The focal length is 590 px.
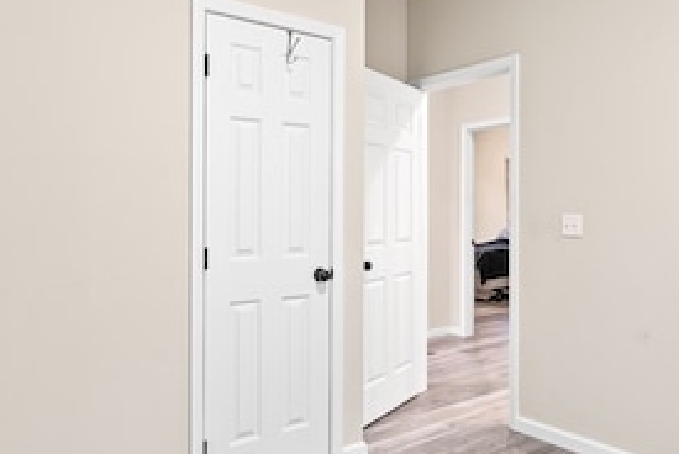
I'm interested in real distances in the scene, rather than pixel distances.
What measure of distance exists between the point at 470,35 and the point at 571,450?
2442 mm

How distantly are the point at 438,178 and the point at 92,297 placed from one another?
3.90 metres

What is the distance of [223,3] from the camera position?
2.57 metres

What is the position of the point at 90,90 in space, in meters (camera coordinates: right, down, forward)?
(-0.90, -0.51, 2.32)

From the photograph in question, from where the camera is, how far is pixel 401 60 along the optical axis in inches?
159

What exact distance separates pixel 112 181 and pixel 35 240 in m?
0.33

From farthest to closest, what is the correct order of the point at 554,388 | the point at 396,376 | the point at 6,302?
the point at 396,376 → the point at 554,388 → the point at 6,302

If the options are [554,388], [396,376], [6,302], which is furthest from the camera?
[396,376]

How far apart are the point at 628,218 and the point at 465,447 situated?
1.45 m

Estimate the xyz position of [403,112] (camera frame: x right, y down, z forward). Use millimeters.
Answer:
(433, -722, 3678)

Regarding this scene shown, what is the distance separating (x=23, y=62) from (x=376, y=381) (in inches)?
93.1

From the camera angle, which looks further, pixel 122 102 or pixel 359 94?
pixel 359 94

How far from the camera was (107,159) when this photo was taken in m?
2.36

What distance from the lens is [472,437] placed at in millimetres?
3216

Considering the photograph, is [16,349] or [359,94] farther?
[359,94]

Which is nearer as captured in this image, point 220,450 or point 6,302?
point 6,302

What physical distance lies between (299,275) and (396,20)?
2.12 m

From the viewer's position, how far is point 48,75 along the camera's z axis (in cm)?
224

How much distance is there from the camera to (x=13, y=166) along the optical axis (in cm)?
219

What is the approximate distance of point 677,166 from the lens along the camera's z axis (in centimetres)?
253

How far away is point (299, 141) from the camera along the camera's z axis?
279 cm

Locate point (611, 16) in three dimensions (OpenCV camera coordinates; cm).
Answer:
(137, -105, 279)

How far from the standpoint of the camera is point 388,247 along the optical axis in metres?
3.59
